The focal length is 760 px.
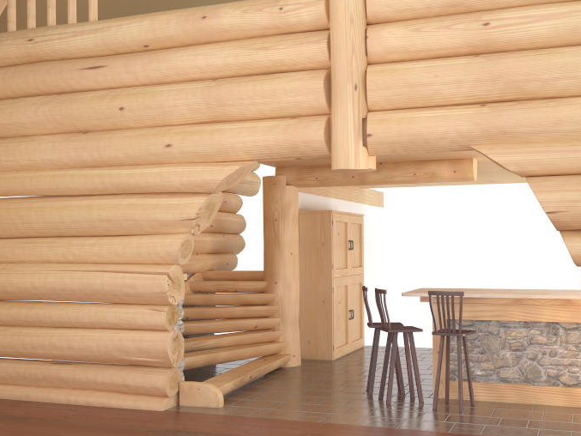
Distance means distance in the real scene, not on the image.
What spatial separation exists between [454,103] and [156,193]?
3491 millimetres

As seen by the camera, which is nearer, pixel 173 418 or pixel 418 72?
pixel 418 72

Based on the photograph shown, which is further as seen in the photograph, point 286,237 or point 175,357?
point 286,237

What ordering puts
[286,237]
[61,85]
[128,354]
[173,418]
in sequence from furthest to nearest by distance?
[286,237] > [61,85] > [128,354] > [173,418]

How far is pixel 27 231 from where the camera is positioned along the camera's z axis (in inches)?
367

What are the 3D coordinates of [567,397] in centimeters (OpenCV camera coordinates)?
(312, 202, 845)

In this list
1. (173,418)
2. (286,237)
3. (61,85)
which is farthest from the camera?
(286,237)

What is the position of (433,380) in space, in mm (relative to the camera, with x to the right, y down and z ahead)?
(1713, 1943, 9002)

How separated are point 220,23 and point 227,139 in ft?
4.16

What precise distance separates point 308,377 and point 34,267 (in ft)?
12.9

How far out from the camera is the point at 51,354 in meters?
9.02

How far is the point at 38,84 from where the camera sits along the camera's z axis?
30.5ft

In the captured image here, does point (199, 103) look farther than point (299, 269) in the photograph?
No

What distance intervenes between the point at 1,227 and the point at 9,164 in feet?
2.58

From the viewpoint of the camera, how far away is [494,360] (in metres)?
8.79

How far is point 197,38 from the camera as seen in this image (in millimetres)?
8547

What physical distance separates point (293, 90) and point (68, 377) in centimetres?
425

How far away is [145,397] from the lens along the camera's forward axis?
28.1 feet

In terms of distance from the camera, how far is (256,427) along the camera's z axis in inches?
298

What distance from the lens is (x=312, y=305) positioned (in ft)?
40.2

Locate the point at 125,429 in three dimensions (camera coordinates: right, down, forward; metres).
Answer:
(-1.65, 2.12, 7.55)

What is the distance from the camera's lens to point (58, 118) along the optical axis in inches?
358

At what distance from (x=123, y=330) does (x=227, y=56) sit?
331 centimetres
